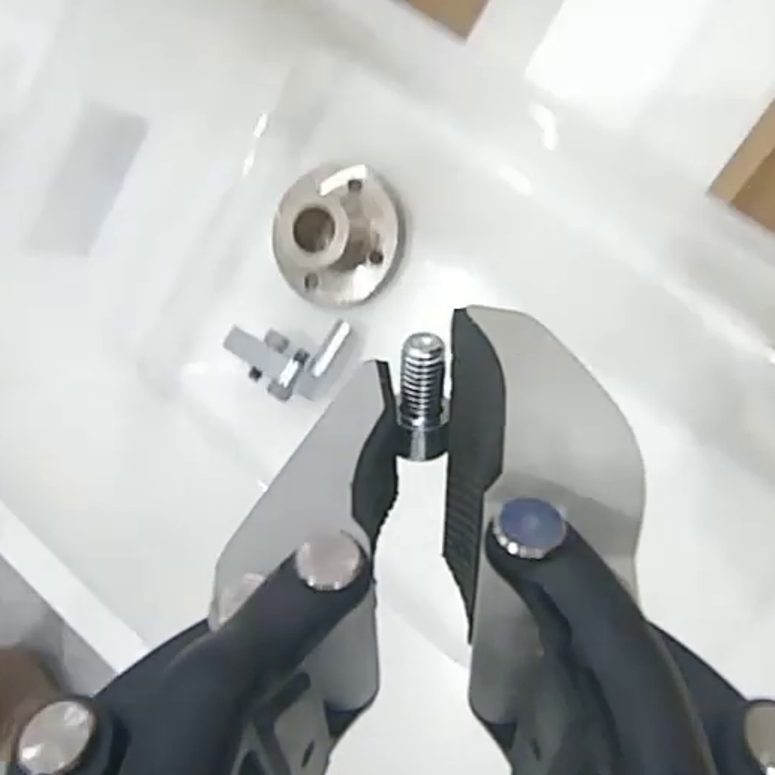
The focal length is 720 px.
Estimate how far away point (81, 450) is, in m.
0.339
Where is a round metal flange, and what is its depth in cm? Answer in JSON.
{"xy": [336, 230], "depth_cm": 26.9}
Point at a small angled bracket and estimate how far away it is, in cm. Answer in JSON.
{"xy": [285, 360], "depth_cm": 28.6}
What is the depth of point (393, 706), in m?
0.294
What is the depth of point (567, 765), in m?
0.074
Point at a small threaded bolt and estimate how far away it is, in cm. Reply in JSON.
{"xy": [421, 399], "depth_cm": 11.6}
